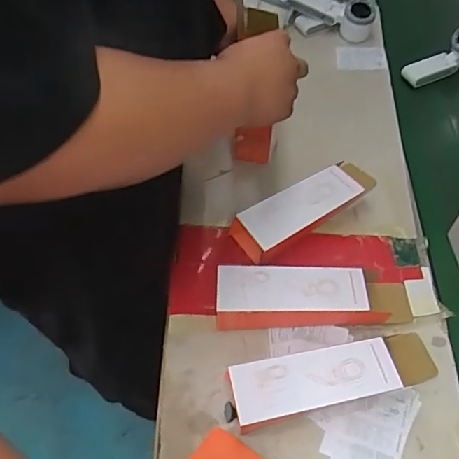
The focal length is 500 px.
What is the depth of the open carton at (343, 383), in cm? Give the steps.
Endpoints: (233, 400), (424, 347)
Physical size ≈ 22.0 cm
Size in pixels = √((424 − 233)² + (400 − 347)²) = 198 px
Depth = focal length × physical size ÷ size in pixels = 500 × 22.0 ÷ 198 = 55.6 cm
